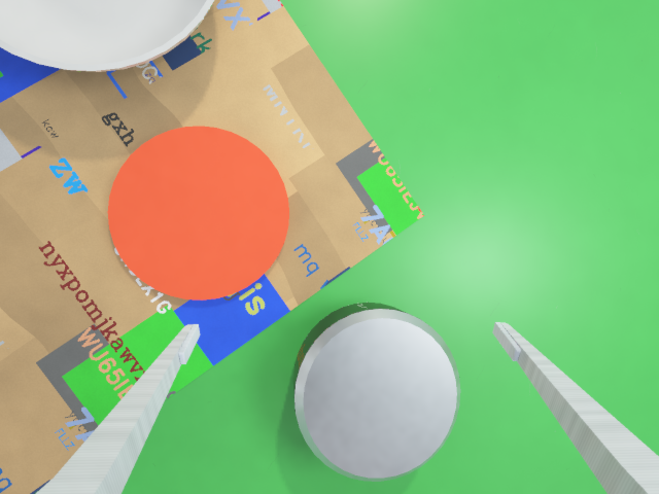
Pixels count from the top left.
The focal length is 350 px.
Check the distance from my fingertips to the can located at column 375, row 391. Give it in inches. 2.9 inches
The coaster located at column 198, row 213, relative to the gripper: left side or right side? Left
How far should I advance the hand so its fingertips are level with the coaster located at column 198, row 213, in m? 0.091 metres
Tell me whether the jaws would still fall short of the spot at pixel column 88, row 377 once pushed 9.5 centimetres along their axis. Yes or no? No
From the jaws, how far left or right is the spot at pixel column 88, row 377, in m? Left by 0.133 metres
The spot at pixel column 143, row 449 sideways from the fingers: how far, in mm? Left by 105 millimetres
